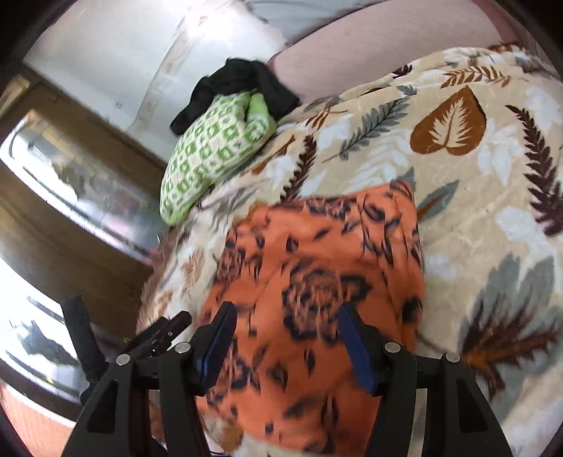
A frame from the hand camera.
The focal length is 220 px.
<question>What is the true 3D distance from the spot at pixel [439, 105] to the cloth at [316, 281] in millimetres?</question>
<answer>338 mm.</answer>
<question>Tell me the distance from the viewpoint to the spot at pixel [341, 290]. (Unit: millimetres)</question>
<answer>157 mm.</answer>
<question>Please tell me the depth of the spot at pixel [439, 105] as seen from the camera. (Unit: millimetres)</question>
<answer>219 mm.</answer>
